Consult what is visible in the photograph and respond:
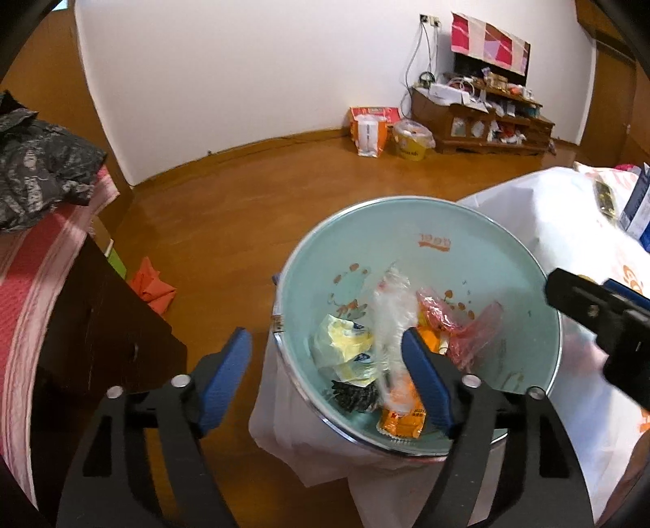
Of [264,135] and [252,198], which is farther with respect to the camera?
[264,135]

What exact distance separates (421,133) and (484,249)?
1.452 m

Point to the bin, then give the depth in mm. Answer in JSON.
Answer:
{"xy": [423, 215], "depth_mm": 233}

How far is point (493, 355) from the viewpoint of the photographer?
0.680 ft

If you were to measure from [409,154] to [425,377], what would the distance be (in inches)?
63.17

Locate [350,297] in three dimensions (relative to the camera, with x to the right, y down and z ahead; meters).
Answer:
(0.030, 0.035, 0.295)

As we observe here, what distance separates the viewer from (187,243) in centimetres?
112.3

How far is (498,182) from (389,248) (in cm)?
158.4

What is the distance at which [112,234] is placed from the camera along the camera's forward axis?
4.124 feet

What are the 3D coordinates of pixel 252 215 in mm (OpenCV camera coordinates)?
(-364, -260, 1213)

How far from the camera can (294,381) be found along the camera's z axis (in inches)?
5.02

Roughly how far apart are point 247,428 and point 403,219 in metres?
0.720

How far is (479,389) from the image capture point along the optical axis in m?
0.063

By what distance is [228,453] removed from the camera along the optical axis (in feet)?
1.820

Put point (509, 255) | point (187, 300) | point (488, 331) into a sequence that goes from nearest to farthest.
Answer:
point (509, 255), point (488, 331), point (187, 300)

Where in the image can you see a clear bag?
[392, 313]

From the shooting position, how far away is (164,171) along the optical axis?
161.4 centimetres

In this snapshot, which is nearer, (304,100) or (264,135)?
(304,100)

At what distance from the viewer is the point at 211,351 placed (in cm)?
77.1
